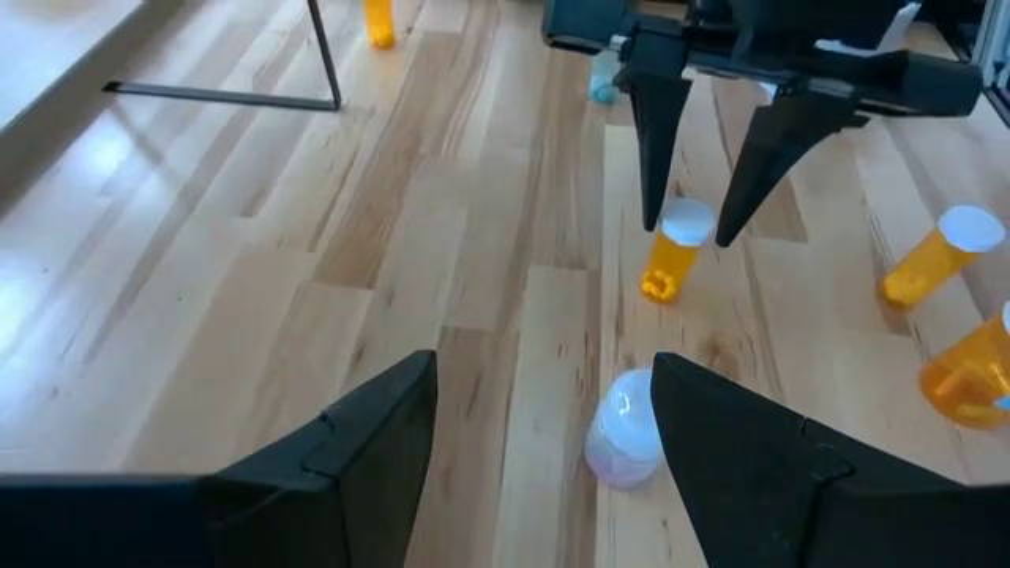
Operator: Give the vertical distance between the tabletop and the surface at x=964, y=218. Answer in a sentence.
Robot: The surface at x=964, y=218 is 2.4 in above the tabletop.
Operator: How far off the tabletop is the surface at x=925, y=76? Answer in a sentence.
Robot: Measured up from the tabletop, the surface at x=925, y=76 is at 4.9 in.
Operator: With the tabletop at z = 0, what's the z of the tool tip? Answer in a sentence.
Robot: The fingertips are 5.7 in off the tabletop.
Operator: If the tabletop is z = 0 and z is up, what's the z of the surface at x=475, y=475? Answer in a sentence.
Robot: The surface at x=475, y=475 is 0.0 in above the tabletop.
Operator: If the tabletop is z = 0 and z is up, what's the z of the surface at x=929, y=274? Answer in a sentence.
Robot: Relative to the tabletop, the height of the surface at x=929, y=274 is 1.1 in.
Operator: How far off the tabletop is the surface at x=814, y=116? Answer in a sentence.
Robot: Relative to the tabletop, the height of the surface at x=814, y=116 is 4.2 in.
